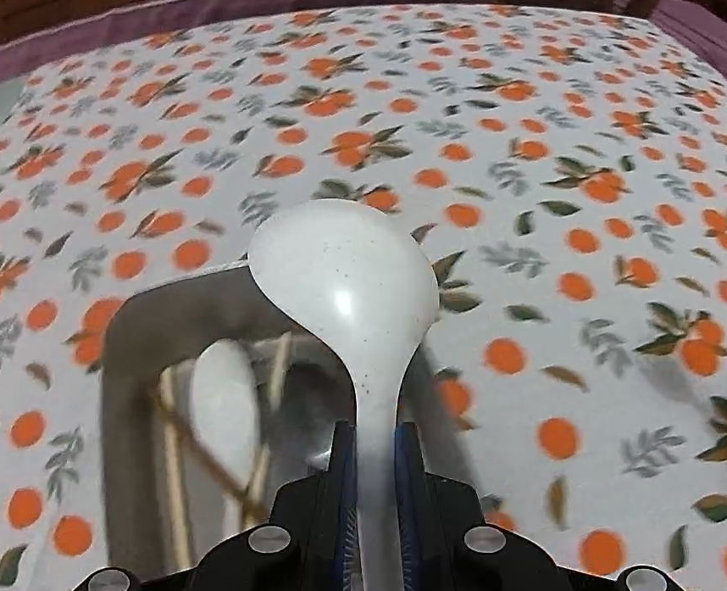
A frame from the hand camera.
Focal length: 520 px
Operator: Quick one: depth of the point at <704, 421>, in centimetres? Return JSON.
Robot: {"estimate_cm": 21.9}
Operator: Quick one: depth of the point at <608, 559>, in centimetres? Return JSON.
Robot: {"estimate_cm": 18.1}
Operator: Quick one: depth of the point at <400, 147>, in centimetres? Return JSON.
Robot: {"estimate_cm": 36.1}
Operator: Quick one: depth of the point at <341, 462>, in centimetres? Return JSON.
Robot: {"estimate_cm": 10.1}
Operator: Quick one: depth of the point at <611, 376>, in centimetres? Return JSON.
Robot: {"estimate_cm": 23.9}
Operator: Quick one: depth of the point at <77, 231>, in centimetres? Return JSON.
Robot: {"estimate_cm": 30.8}
